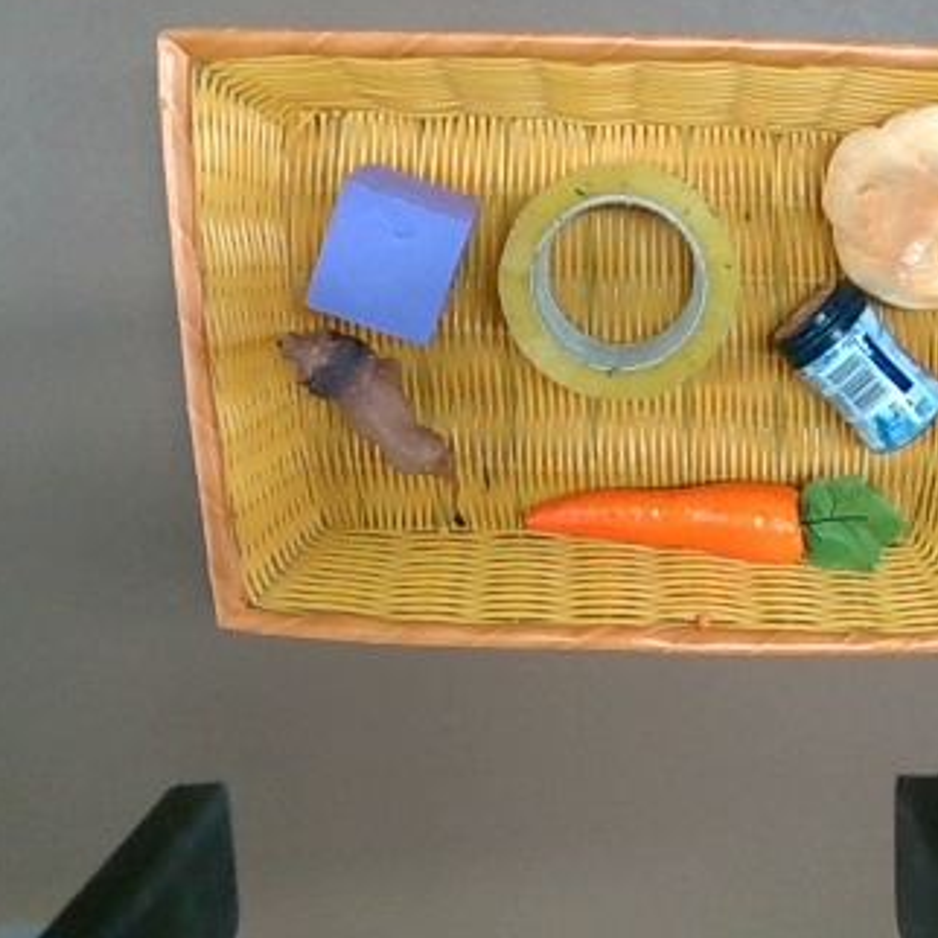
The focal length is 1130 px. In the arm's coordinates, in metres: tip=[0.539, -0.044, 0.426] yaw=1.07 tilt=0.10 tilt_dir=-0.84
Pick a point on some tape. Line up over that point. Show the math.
Tape: at (586, 365)
Spot straight below the gripper: (639, 328)
Gap right in the picture ~ -0.023 m
Gap up in the picture ~ -0.009 m
Picture right, in the arm's axes = (cos(yaw), sin(yaw)) = (cos(1.07), sin(1.07)) = (0.480, 0.877)
Picture up, in the arm's axes = (-sin(yaw), cos(yaw)) = (-0.877, 0.480)
Move = gap right * picture right + gap up * picture up = -0.023 * (0.480, 0.877) + (-0.009) * (-0.877, 0.480) = (-0.003, -0.024) m
Goal = tip + move = (0.539, -0.044) + (-0.003, -0.024) = (0.536, -0.068) m
Length of the move = sqrt((-0.003)**2 + (-0.024)**2) = 0.024 m
Lined up already (within 0.02 m)? 0.024 >= 0.02, so no
